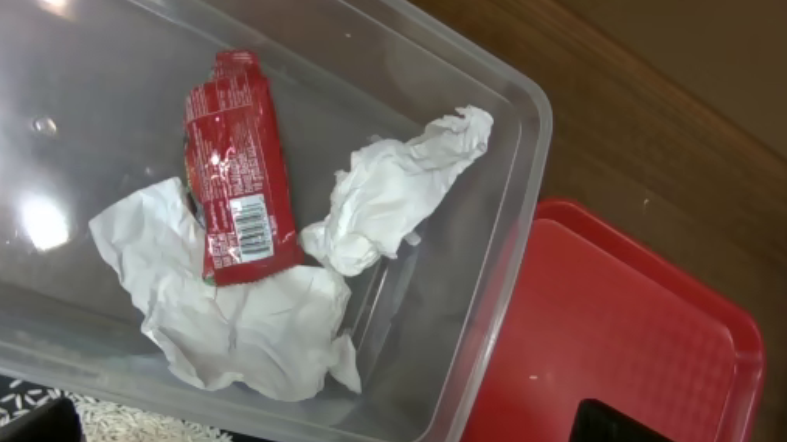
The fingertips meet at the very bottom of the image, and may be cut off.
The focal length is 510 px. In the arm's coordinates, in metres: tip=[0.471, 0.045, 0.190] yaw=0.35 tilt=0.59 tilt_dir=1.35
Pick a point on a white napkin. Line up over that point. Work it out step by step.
White napkin: pixel (247, 332)
Going straight down, the gripper lands at: (214, 326)
Error right in the image ≈ 0.017 m
Error up in the image ≈ -0.005 m
Image right, in the arm's axes = (cos(yaw), sin(yaw)) = (cos(0.35), sin(0.35)) = (0.939, 0.343)
Image up, in the arm's axes = (-sin(yaw), cos(yaw)) = (-0.343, 0.939)
Move = error right × image right + error up × image up = 0.017 × (0.939, 0.343) + (-0.005) × (-0.343, 0.939) = (0.018, 0.001) m
Goal = tip + move = (0.471, 0.045) + (0.018, 0.001) = (0.489, 0.046) m
Distance to move = √(0.018² + 0.001²) = 0.018 m
Lined up before the move (within 0.02 m)? 0.018 < 0.02, so yes
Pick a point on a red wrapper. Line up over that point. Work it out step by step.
Red wrapper: pixel (233, 160)
Going straight down, the gripper lands at: (214, 326)
Error right in the image ≈ 0.007 m
Error up in the image ≈ 0.081 m
Image right, in the arm's axes = (cos(yaw), sin(yaw)) = (cos(0.35), sin(0.35)) = (0.939, 0.343)
Image up, in the arm's axes = (-sin(yaw), cos(yaw)) = (-0.343, 0.939)
Move = error right × image right + error up × image up = 0.007 × (0.939, 0.343) + 0.081 × (-0.343, 0.939) = (-0.021, 0.078) m
Goal = tip + move = (0.471, 0.045) + (-0.021, 0.078) = (0.450, 0.123) m
Distance to move = √((-0.021)² + 0.078²) = 0.081 m
Lined up before the move (within 0.02 m)? 0.081 ≥ 0.02, so no
